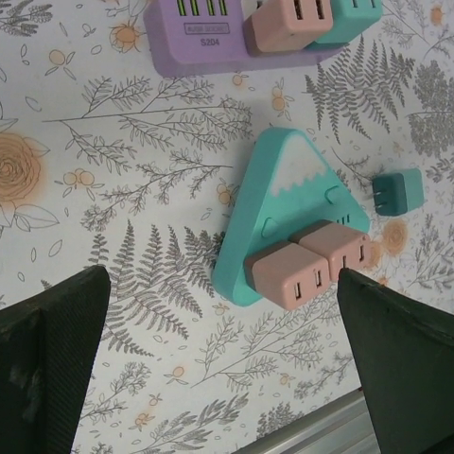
### If someone named the wrong side of the teal plug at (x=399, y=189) for the pink block at (x=280, y=28) from the camera's view, which side would the error say: left or right?
Right

### Which side edge, right or left, could the teal plug reach only after the longer sideways trip?
Left

### Which direction, right or left, must x grow across the image so that the socket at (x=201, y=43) gets a larger x than the pink block at (x=280, y=28)?
Left

### Rebuilding this photo as paper cutout layers, should the pink block at (x=280, y=28) be placed behind the teal plug?
No

